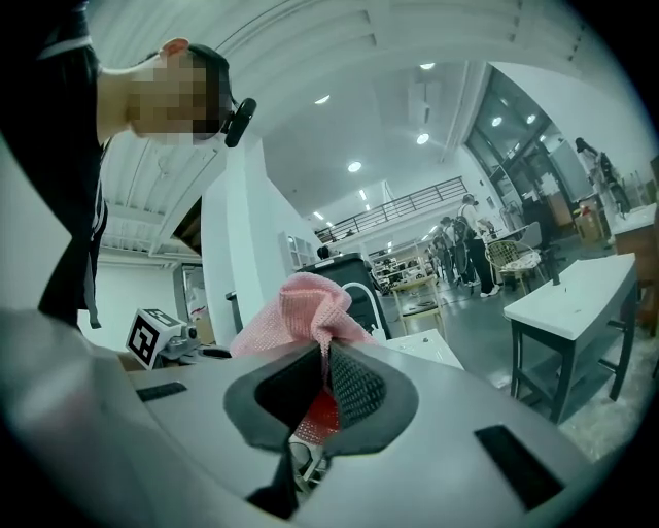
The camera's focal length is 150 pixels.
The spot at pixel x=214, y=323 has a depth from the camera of 134.2 cm.
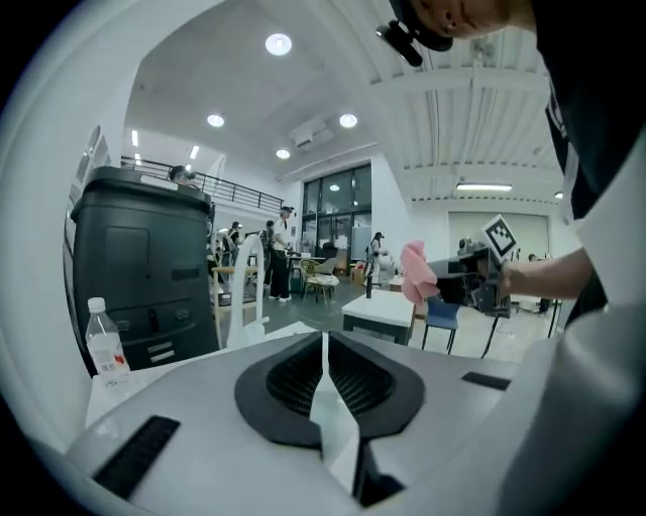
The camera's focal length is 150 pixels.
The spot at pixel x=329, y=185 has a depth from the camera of 615.0 cm.
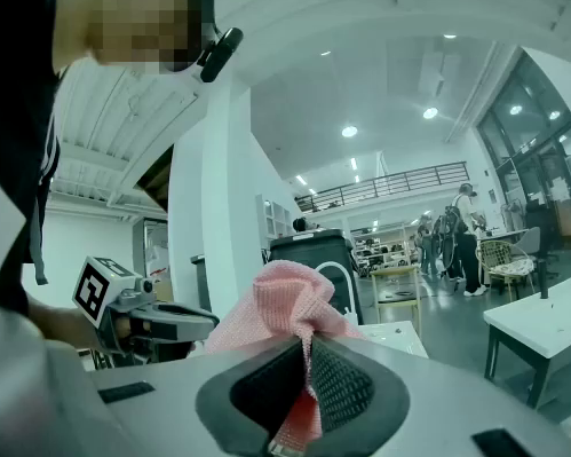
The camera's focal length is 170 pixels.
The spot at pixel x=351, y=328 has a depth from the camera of 10.2 cm.
